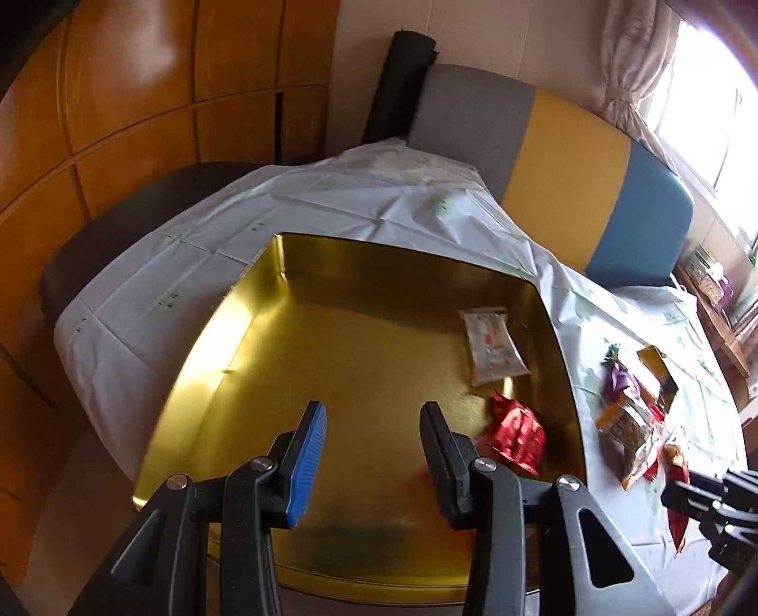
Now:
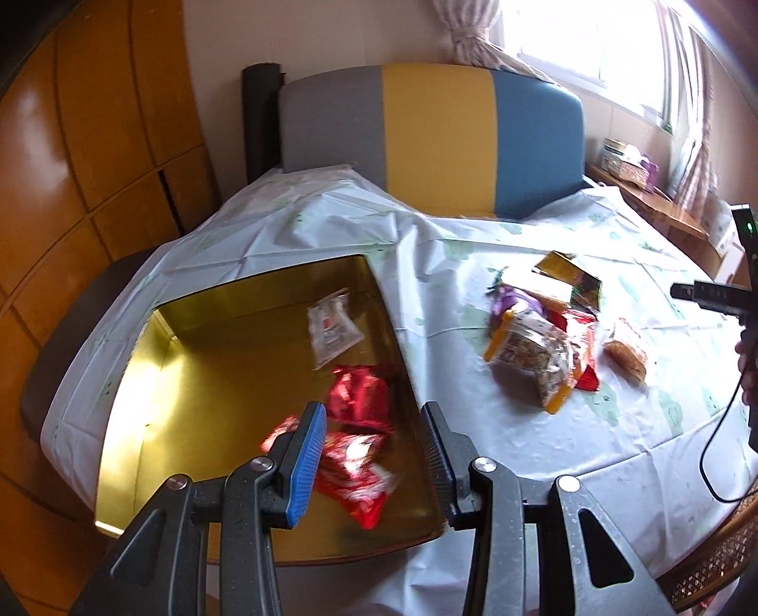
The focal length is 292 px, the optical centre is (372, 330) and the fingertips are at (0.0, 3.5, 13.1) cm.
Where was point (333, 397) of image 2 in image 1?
[503, 429]
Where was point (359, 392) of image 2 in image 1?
[525, 433]
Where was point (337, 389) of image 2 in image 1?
[506, 421]
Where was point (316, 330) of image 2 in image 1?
[476, 341]
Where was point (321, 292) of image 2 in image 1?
[477, 301]
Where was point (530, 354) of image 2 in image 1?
[633, 436]
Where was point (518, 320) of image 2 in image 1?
[632, 402]
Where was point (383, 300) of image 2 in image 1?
[556, 344]
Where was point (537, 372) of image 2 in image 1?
[633, 453]
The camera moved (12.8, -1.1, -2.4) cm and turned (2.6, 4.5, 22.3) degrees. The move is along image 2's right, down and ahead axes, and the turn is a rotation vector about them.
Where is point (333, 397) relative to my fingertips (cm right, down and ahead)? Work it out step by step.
In image 1: (503, 429)
Lens distortion: too large to triangulate
Depth by eye ~ 21.2 cm
Right of the camera ~ -2.9 cm
Down from the camera ~ 5.0 cm
From the fingertips = (right, down, depth) - fingertips = (-2.9, 5.0, 21.2) - (0.0, 3.5, 13.1) = (-2.9, 1.5, 8.1) cm
If I closed now, would that point be between the fingertips? no
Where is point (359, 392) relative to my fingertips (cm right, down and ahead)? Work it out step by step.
In image 1: (525, 433)
Lens distortion: too large to triangulate
Depth by eye ~ 21.3 cm
Right of the camera = (x - centre x) * depth / focal length = (359 - 372) * 21.3 / 292 = -0.9 cm
Down from the camera = (y - centre y) * depth / focal length = (392 - 330) * 21.3 / 292 = 4.5 cm
From the fingertips = (right, down, depth) - fingertips = (-0.9, 4.5, 21.3) - (0.0, 3.5, 13.1) = (-0.9, 1.0, 8.2) cm
If I closed now, would that point be between the fingertips? no
